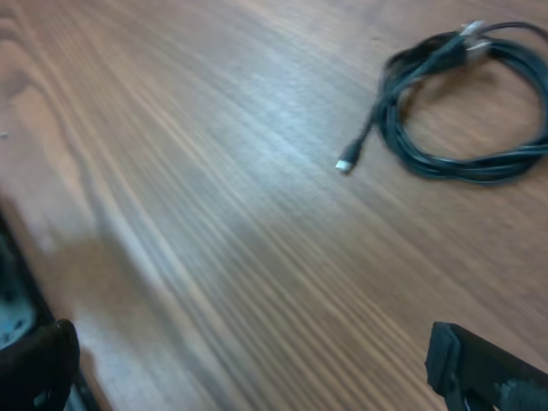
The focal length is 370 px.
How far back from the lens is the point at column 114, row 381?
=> Close to 12.2 inches.
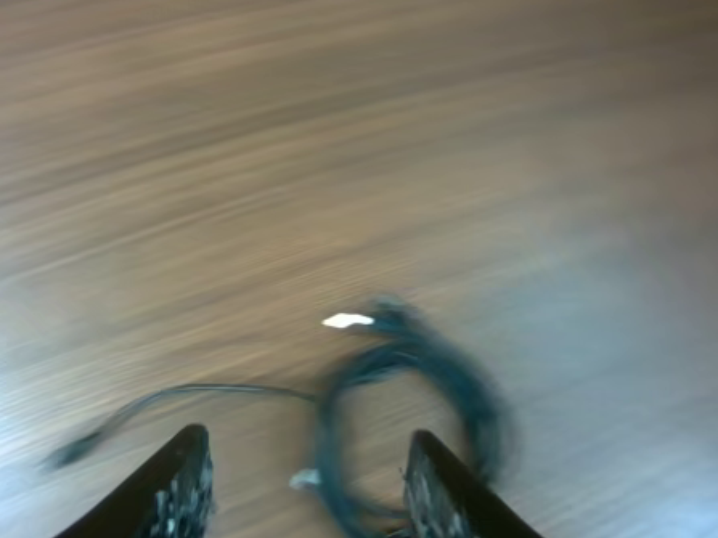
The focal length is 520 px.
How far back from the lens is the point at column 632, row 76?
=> Close to 17.4 inches.
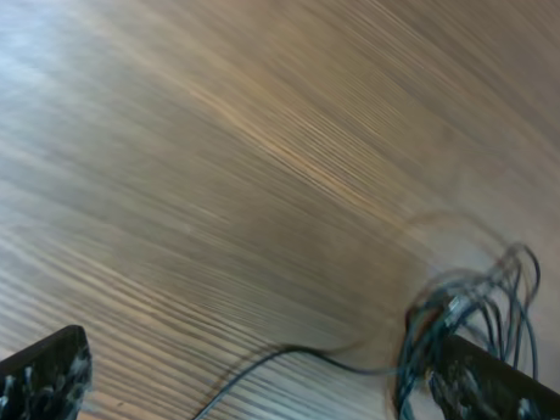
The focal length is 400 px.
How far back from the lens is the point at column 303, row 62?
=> Close to 11.0 inches.
